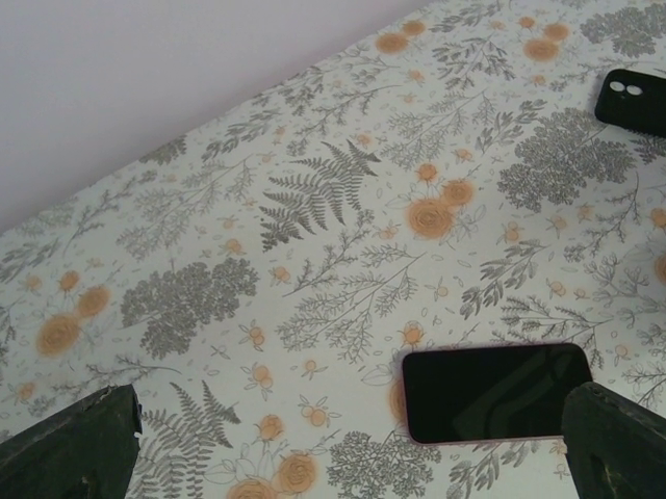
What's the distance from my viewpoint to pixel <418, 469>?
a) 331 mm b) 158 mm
a

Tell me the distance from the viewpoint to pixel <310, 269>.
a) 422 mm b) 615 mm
a

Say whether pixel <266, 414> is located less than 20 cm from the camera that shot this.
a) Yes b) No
b

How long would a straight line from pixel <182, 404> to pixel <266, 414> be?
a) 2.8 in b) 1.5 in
a

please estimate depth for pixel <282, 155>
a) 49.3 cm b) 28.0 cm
a

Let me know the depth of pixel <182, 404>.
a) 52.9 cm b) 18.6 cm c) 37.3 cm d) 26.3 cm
c

